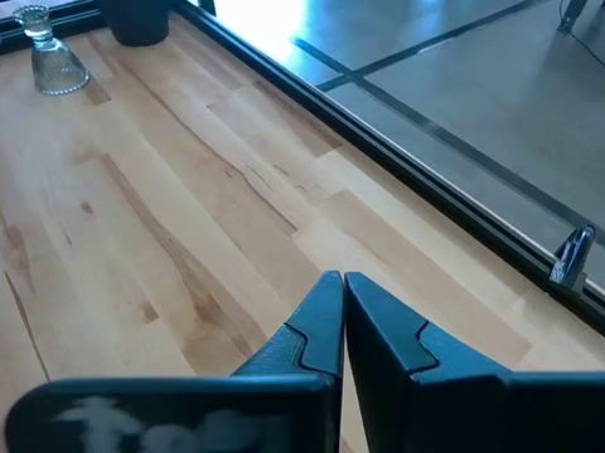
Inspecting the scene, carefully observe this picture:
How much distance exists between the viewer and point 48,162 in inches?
17.84

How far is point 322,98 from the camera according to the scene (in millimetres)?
508

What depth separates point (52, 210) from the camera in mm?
409

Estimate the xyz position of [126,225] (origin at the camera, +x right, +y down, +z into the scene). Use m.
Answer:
(-0.170, -0.001, 0.398)

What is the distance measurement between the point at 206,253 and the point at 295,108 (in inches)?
9.47

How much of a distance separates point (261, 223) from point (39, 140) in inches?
11.58

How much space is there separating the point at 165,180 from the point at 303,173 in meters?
0.147

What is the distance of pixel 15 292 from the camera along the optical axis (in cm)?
35.0

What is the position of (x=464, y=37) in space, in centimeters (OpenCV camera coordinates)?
(98.2, -115.0, 242.3)

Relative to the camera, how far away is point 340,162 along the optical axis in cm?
45.7

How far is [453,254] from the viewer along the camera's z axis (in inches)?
14.91

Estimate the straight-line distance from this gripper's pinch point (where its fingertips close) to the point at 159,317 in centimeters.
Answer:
26.8

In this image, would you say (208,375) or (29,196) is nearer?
(208,375)

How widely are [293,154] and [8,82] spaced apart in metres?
0.413

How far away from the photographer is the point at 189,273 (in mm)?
364

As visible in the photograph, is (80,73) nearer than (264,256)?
No

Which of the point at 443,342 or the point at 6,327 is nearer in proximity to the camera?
the point at 443,342

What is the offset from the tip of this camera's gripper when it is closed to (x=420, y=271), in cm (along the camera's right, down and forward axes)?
(9.4, 2.3, 25.9)

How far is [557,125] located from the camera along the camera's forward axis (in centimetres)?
187.3

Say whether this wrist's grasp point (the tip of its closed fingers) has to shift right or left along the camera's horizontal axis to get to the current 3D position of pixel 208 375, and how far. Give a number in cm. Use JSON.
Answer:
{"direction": "left", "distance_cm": 8.3}

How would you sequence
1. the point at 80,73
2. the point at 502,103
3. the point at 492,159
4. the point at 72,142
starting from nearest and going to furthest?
the point at 72,142, the point at 80,73, the point at 492,159, the point at 502,103

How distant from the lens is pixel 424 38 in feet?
7.951

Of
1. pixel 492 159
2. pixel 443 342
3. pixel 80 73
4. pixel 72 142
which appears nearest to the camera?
pixel 443 342

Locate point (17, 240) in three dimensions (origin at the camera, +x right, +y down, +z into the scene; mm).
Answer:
(-268, 14, 385)

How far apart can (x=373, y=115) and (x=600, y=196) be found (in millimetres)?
1010

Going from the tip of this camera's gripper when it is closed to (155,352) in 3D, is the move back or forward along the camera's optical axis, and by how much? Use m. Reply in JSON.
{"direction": "forward", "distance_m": 0.209}

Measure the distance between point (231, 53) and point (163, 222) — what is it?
332mm
